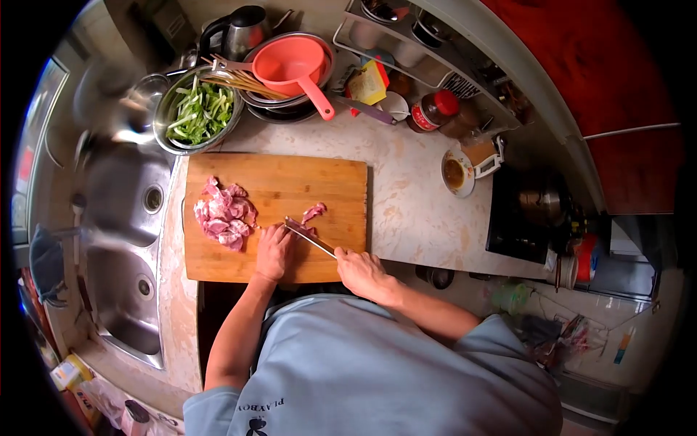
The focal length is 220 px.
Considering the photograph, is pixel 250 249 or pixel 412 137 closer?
pixel 250 249

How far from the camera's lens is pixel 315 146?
21.08 inches

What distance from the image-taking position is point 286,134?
20.13 inches

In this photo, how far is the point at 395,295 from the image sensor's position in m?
0.372

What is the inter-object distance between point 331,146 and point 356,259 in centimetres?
29.6

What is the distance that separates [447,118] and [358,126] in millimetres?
258

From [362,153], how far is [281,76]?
29.4cm

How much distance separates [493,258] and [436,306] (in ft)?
1.741

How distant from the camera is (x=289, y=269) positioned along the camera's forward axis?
0.499 meters

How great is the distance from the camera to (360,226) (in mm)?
545

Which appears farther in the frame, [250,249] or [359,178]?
[359,178]

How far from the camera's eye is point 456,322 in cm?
34.8

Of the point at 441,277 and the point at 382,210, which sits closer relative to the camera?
the point at 382,210

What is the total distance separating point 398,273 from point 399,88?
1099 mm

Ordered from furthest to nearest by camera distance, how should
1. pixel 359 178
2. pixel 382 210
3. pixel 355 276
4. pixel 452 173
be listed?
1. pixel 452 173
2. pixel 382 210
3. pixel 359 178
4. pixel 355 276

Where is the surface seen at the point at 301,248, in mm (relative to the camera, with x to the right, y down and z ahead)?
(-119, 72, 505)

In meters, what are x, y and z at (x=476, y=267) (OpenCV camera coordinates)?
(0.439, 0.175, 0.696)

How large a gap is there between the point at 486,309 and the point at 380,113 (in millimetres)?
1497

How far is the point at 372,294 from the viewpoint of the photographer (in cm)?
38.5

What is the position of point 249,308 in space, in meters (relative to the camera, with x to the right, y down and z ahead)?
(-0.198, 0.172, 0.368)

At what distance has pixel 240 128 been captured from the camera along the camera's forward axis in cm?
47.9

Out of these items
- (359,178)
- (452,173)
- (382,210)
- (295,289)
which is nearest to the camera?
(359,178)

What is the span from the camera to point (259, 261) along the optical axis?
45.4cm
